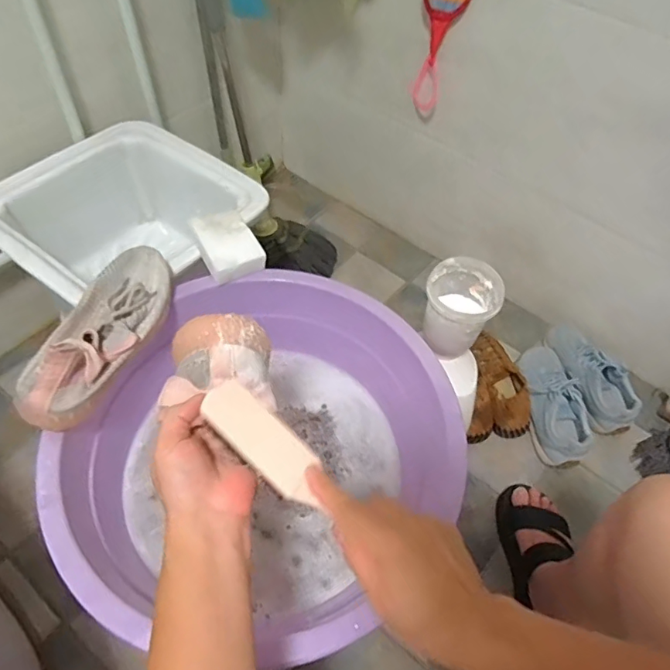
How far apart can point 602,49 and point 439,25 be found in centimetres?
25.3

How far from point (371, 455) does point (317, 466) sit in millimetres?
318

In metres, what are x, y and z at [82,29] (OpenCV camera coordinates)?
(-0.374, -0.453, 0.758)

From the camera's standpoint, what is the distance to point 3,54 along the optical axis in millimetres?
743

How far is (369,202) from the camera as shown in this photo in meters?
1.217

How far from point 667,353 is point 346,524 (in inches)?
33.29

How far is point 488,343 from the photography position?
1.008 meters

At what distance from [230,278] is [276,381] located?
16.7 cm

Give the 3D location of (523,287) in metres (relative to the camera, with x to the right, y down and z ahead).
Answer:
(0.392, -0.099, 1.066)

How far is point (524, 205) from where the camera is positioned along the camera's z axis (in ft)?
3.155

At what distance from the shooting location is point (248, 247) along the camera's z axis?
670mm

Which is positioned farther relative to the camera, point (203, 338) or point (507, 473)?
point (507, 473)

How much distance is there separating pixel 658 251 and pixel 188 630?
0.877m

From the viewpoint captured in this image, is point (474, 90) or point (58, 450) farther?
point (474, 90)

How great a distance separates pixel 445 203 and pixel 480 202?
82mm

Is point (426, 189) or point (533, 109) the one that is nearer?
point (533, 109)

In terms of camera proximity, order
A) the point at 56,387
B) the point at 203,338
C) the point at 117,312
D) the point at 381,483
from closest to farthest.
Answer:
the point at 203,338 < the point at 56,387 < the point at 117,312 < the point at 381,483

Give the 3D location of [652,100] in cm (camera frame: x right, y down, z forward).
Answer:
(45.2, -33.4, 72.8)

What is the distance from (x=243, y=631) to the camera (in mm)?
318

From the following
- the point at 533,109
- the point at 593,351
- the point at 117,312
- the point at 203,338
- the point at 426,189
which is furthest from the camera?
the point at 426,189

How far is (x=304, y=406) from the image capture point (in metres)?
0.724

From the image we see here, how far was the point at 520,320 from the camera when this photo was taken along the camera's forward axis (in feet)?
3.582

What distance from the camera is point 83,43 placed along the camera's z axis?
2.524 feet
